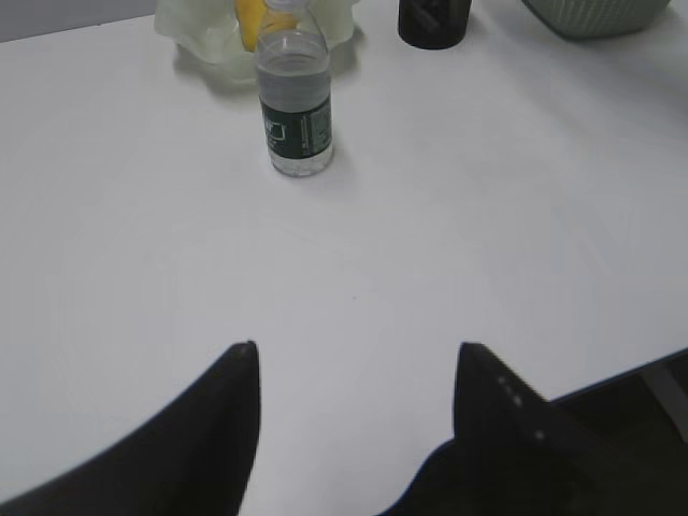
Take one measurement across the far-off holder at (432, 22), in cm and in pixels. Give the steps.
True size ≈ 7.5 cm
Edge pixels: (398, 25), (467, 25)
Size in the image = 467 - 398 = 69 px
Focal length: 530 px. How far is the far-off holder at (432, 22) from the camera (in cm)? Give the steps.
Distance = focal length × true size / size in the image = 530 × 7.5 / 69 = 57.6 cm
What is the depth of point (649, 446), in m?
0.334
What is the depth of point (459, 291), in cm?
40.1
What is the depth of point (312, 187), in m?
0.465
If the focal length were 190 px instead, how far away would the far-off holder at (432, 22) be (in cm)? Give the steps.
Distance = focal length × true size / size in the image = 190 × 7.5 / 69 = 20.7 cm
